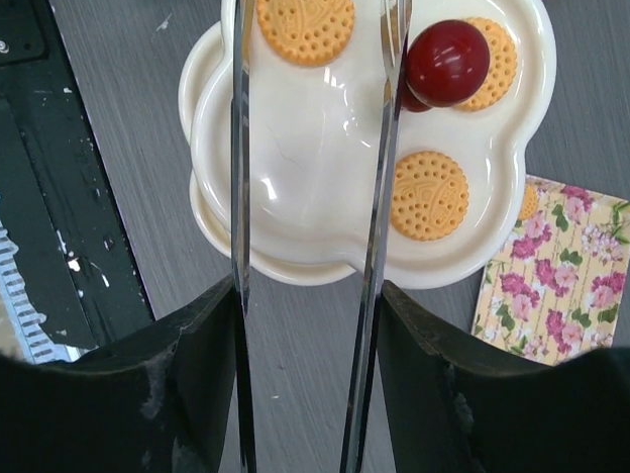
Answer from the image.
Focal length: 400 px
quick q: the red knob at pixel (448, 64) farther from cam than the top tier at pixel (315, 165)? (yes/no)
No
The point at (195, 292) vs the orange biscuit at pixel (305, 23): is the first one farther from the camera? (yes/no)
Yes
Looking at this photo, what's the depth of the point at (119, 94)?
40.3 centimeters
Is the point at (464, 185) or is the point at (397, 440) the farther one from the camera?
The point at (464, 185)
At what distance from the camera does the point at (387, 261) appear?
21.4 centimeters
